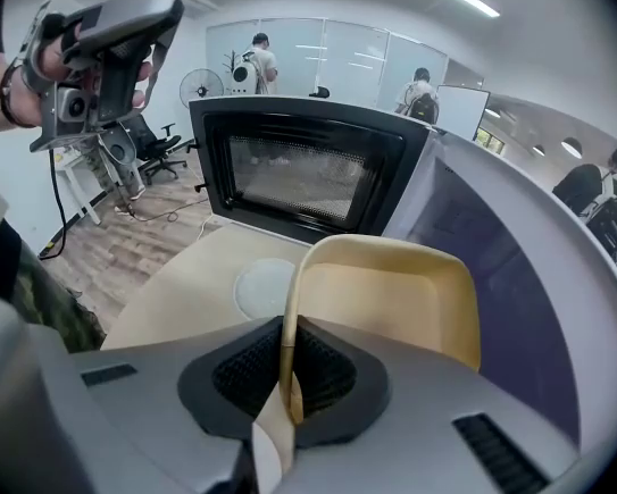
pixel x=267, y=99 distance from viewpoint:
17.9 centimetres
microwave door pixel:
x=302, y=170
